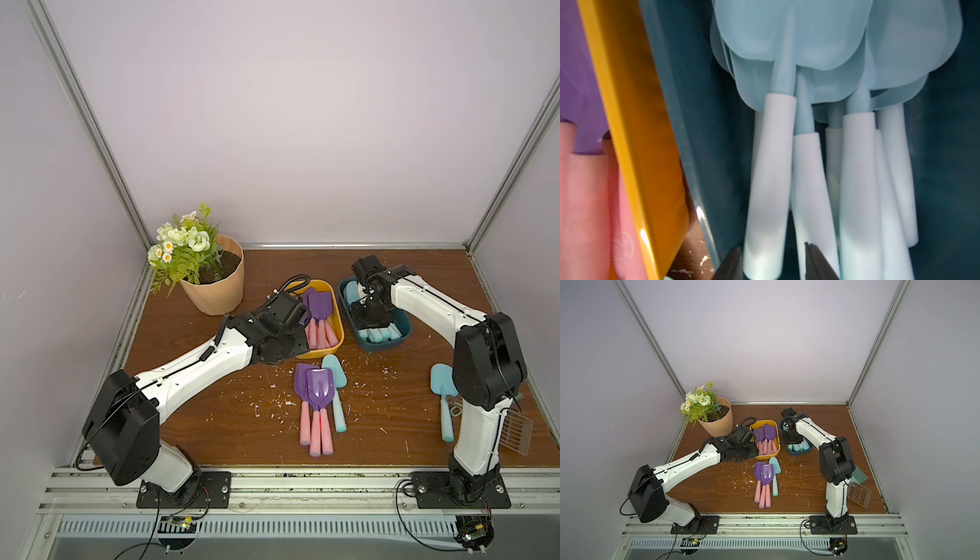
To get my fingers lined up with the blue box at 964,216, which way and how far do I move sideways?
136 millimetres right
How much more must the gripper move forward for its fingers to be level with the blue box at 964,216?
28 millimetres
